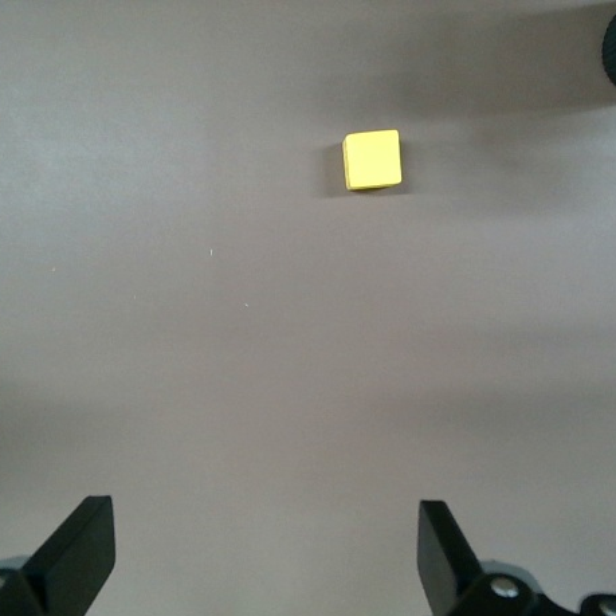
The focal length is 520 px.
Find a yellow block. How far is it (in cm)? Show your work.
Pixel: (372, 153)
Opposite edges: (369, 131), (374, 187)
Span in pixels = √((374 - 369)² + (187 - 131)²) = 56 px
Real span ≈ 5.2 cm
Distance from the camera = focal length × real span / span in pixels = 520 × 5.2 / 56 = 48.3 cm
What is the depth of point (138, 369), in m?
0.585
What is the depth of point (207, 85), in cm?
52.8
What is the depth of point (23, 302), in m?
0.572
